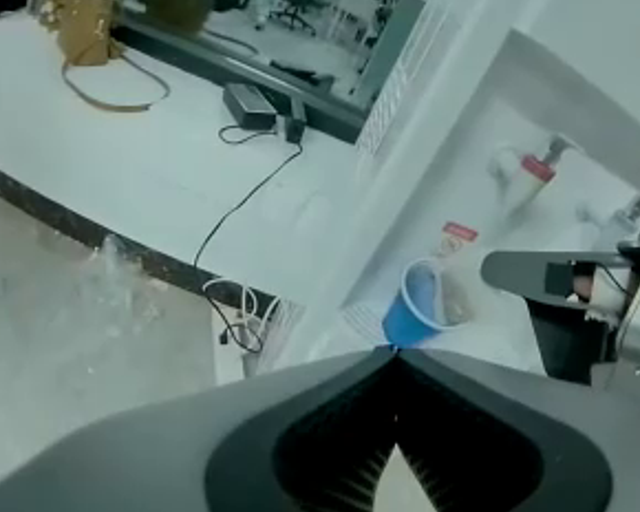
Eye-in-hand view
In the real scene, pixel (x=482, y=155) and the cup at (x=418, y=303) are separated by 0.14 m, point to point.
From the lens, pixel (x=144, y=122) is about 0.58 m away.
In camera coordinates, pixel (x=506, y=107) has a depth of 0.20 m.
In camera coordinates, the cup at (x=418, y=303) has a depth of 0.30 m.
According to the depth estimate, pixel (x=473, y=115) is 0.21 m from the camera.
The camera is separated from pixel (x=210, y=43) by 0.84 m.
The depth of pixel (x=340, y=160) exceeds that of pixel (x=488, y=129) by 0.52 m.
